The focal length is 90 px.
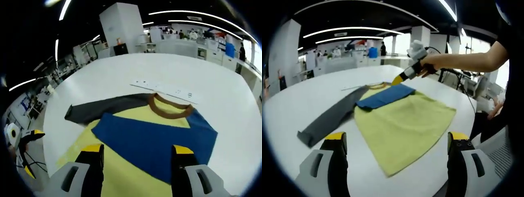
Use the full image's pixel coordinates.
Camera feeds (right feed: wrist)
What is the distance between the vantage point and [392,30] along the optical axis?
15.126 ft

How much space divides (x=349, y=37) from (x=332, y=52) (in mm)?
1692

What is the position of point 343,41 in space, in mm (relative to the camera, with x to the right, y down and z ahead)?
(-3756, -3899, 4476)

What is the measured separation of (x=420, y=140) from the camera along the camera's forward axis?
21.0 centimetres

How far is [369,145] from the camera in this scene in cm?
18.6

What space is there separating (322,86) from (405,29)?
5.705 m

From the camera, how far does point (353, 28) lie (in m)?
3.315

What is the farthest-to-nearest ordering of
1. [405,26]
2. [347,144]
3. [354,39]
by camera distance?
[354,39] > [405,26] > [347,144]

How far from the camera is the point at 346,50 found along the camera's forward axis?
477.4 centimetres

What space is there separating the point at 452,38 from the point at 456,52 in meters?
0.891

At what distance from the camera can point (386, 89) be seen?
1.536ft

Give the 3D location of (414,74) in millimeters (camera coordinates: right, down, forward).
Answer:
(67, -87, 323)

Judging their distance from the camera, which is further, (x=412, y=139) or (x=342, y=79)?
(x=342, y=79)

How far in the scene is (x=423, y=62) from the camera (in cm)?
29.5

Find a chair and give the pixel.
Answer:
[497,153]

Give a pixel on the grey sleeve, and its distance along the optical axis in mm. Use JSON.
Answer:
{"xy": [329, 119], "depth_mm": 230}

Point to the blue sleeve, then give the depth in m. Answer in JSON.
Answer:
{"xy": [385, 96], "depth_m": 0.394}

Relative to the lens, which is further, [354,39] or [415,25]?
[354,39]

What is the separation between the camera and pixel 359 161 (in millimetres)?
142

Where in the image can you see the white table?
(311, 94)

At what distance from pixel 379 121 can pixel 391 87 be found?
0.872ft
